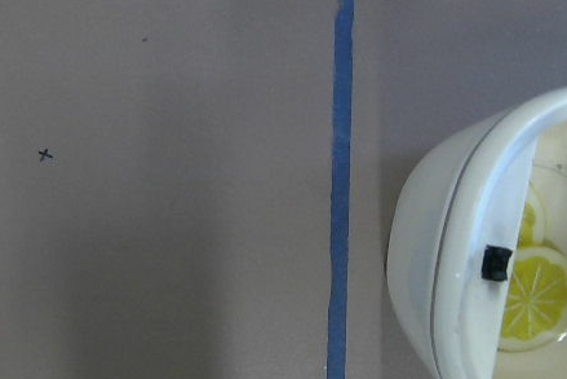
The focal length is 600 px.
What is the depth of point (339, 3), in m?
0.33
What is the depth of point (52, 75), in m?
0.34
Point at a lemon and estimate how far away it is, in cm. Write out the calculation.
Pixel: (543, 295)
Edges: (531, 347), (552, 248)
Apparent span = √((552 − 531)² + (347 − 248)²) = 101 px
Actual span ≈ 5.6 cm
Depth = focal length × actual span ÷ apparent span = 600 × 5.6 ÷ 101 = 33.3 cm
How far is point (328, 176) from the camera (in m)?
0.33
